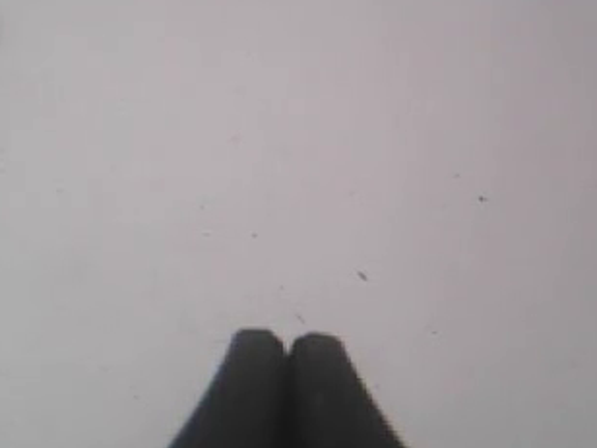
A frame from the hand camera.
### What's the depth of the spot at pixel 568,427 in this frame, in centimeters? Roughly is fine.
The camera is 33 cm from the spot at pixel 568,427.

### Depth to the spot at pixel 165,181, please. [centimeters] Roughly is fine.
Depth: 42 cm.

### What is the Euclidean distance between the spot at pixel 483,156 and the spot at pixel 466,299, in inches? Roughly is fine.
Close to 4 in.

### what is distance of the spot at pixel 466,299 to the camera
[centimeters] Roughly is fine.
The depth is 37 cm.

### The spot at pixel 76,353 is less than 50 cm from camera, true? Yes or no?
Yes.

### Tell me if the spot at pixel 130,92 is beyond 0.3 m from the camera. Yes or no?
Yes.

